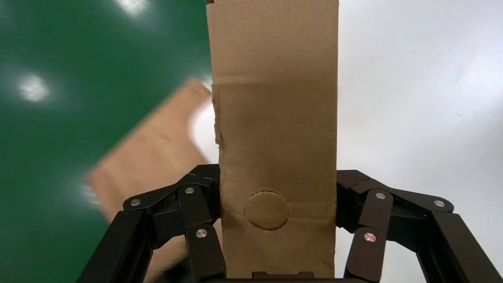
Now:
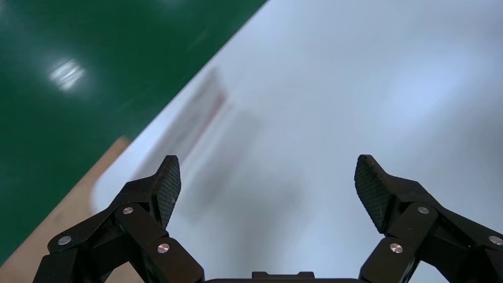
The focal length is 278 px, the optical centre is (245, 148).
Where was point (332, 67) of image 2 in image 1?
[409, 42]
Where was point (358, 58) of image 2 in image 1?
[437, 37]
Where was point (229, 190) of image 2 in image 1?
hidden
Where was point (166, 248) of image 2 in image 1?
on the gripper
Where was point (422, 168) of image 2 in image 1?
[469, 148]
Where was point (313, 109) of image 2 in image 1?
[382, 79]
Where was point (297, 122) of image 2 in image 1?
[365, 89]
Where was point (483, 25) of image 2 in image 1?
out of view
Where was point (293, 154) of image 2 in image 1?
[355, 116]
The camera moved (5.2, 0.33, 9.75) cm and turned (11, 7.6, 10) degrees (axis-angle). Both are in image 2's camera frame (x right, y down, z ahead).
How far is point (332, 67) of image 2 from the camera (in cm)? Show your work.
In image 1: (409, 42)
Lens distortion: small
Without the rotation = (409, 42) rotated by (-11, -7.6, -10) degrees = (341, 83)
Shift in y = 83 - 67 = 16 px
Pixels from centre = 83 - 148 = -65 px
Depth = (focal length * move down - pixels from centre * move ahead) / shift = (278 * 0.33 - (-65) * 9.75) / 16 = (91.74 - (-633.75)) / 16 = 725.49 / 16 = 45.3 cm
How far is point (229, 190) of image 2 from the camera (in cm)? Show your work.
In image 1: hidden, so can't triangulate
Depth ≈ 41.6 cm
